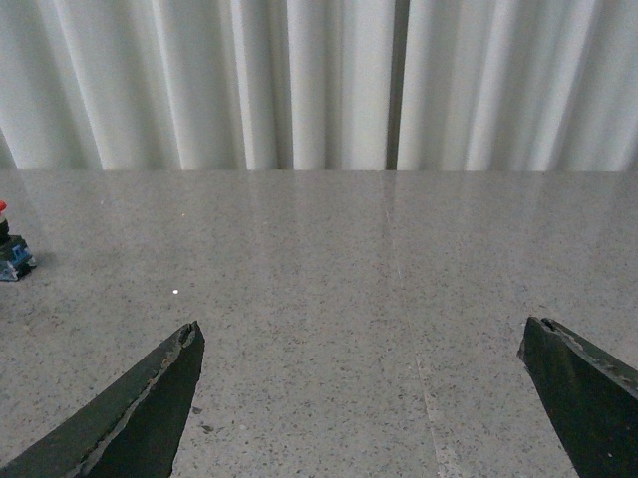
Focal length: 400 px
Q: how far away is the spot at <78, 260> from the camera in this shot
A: approx. 42.8 cm
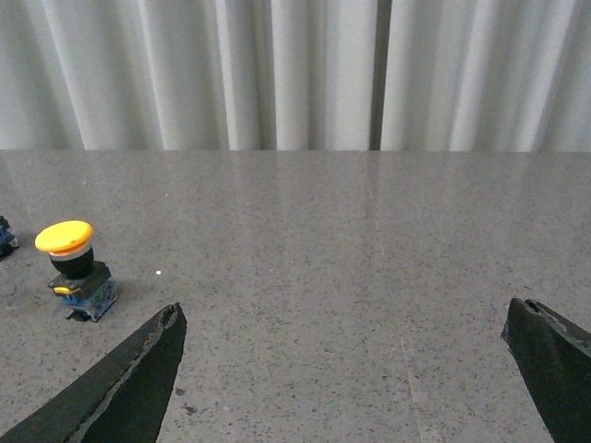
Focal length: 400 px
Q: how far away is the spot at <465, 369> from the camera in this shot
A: approx. 27.9 cm
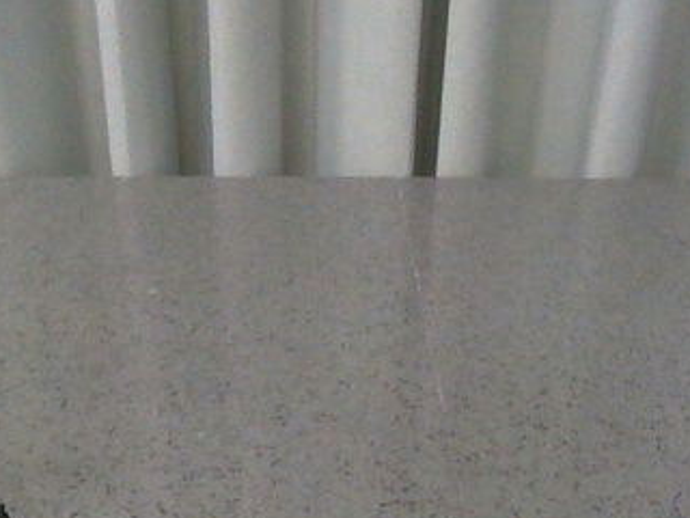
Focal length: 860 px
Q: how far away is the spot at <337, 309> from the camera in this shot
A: approx. 48.4 cm
